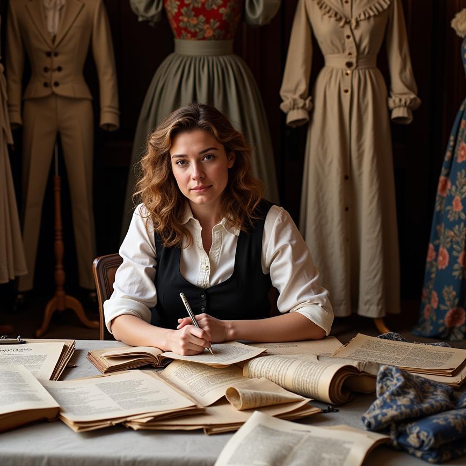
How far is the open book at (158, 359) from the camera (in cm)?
150.0
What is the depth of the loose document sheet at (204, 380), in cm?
139.2
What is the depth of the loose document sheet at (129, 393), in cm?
129.4
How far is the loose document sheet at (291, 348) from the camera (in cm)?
161.4
